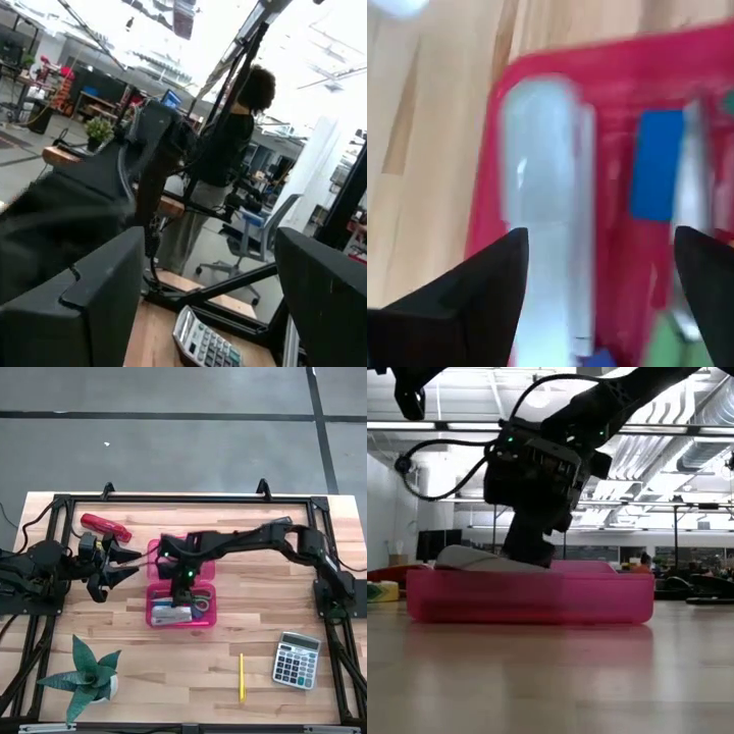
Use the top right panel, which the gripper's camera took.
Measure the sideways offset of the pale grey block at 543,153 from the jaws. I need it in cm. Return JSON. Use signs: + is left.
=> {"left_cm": 2.4}
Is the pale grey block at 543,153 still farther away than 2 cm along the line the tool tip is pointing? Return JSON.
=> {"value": true}
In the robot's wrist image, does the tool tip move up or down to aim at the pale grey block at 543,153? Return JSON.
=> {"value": "up"}
